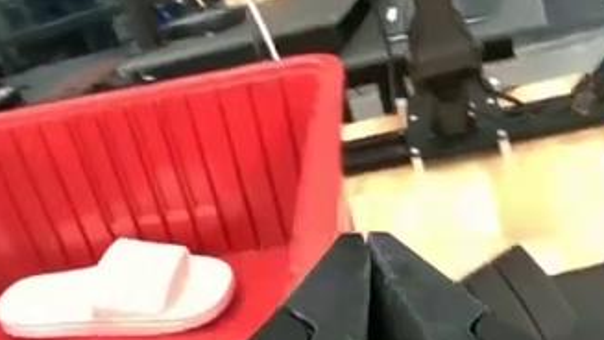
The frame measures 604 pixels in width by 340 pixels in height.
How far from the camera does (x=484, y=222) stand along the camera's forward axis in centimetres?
62.0

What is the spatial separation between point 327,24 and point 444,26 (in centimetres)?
39.3

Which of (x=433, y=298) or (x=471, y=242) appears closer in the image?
(x=433, y=298)

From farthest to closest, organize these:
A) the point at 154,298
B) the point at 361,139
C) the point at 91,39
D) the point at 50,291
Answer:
1. the point at 91,39
2. the point at 361,139
3. the point at 50,291
4. the point at 154,298

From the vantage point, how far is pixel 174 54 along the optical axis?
3.822 feet

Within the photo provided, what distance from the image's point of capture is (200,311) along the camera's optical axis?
567mm

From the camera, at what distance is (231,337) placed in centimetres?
55.5

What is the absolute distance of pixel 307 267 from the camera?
274mm

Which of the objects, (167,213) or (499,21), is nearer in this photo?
(167,213)

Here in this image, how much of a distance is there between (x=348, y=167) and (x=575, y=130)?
0.953ft

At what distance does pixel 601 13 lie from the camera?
3603mm

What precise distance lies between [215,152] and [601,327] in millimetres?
388

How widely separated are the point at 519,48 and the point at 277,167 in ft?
1.83

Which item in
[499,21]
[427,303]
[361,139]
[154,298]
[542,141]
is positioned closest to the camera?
[427,303]

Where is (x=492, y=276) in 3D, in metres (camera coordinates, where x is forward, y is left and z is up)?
(0.440, -0.140, -0.078)

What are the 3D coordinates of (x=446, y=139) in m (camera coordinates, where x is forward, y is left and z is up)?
(0.767, -0.186, 0.039)

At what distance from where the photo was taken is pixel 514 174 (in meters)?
0.69

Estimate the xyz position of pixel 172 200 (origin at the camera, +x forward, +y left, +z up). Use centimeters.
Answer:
(65.4, 14.0, -3.3)

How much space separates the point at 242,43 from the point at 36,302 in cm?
61.5

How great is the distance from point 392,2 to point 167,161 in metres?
0.69

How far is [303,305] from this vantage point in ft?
0.24

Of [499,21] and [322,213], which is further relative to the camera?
[499,21]

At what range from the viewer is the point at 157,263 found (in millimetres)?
598
